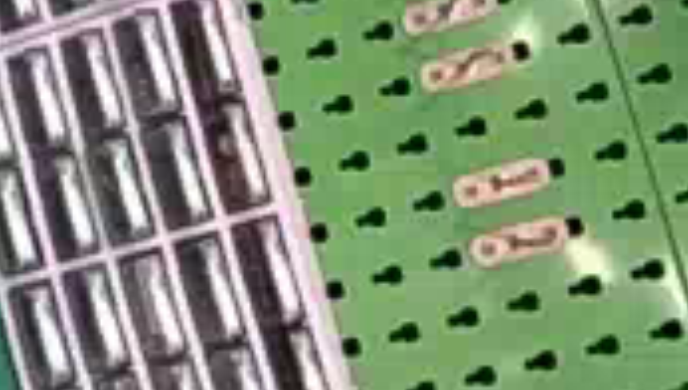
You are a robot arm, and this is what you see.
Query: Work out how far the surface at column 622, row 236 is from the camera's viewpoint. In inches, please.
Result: 29.0 inches.
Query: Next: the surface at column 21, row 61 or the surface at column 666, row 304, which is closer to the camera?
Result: The surface at column 21, row 61.
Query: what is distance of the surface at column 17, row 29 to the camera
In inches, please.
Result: 23.2 inches.
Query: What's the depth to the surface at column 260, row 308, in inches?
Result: 23.2 inches.
